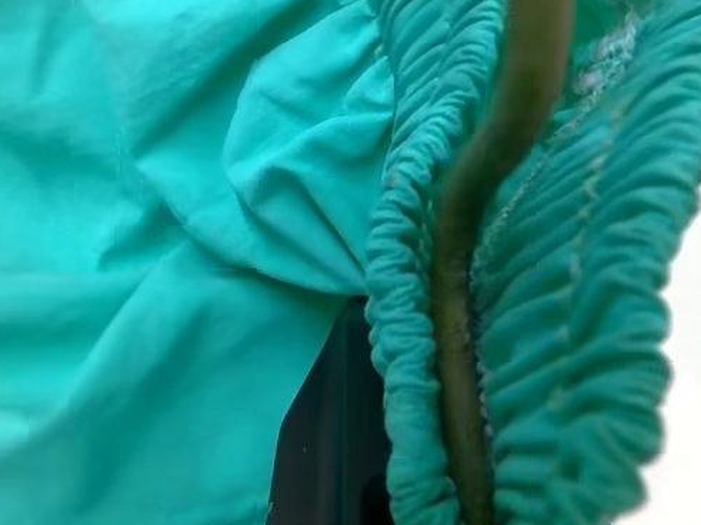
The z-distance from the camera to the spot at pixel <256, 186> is 8.2 centimeters.
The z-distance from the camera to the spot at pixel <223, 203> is 8.9 centimeters.
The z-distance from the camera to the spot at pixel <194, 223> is 8.9 centimeters.
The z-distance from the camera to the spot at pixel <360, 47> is 8.4 centimeters.
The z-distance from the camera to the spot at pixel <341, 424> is 5.9 centimeters.
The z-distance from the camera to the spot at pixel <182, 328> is 9.1 centimeters.
